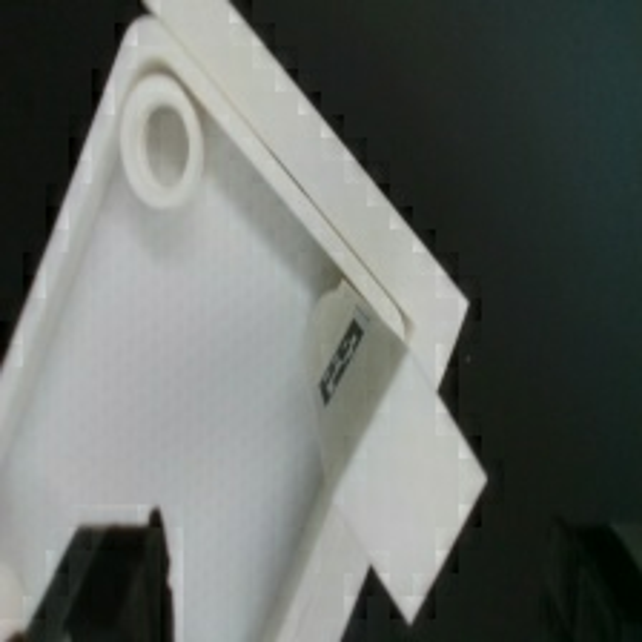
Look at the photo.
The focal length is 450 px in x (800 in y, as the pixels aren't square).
How far back from the lens is pixel [44, 267]? Around 20.0cm.
For the log: distance between pixel [574, 339] and pixel [537, 193]? Around 5.5cm.
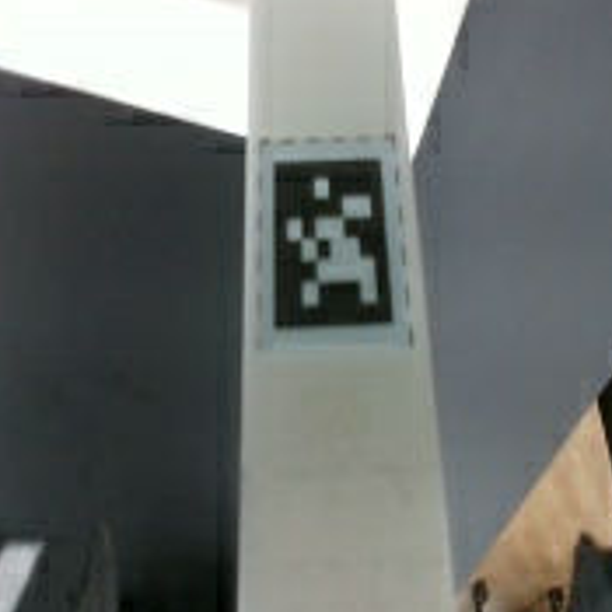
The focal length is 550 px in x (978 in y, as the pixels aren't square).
How far back from the lens is pixel [452, 610]? Around 7.9cm.
For the log: distance between pixel [414, 110] and pixel [225, 225]? Around 9.7cm.
